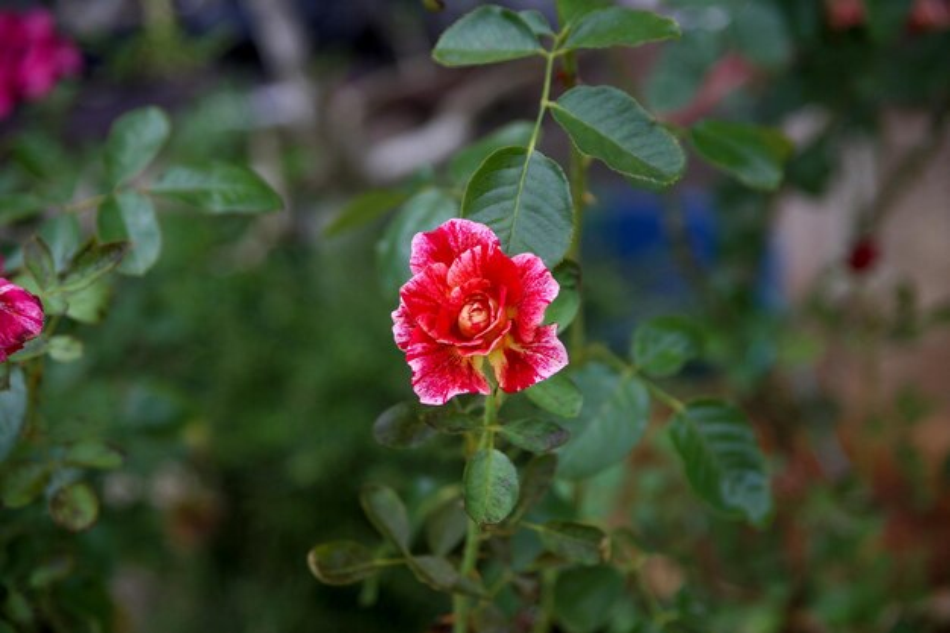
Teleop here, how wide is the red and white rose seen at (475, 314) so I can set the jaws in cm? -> ~6.6 cm
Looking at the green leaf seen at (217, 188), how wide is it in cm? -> ~2.4 cm
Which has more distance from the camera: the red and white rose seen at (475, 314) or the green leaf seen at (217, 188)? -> the green leaf
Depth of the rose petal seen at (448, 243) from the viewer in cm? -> ~60.6 cm
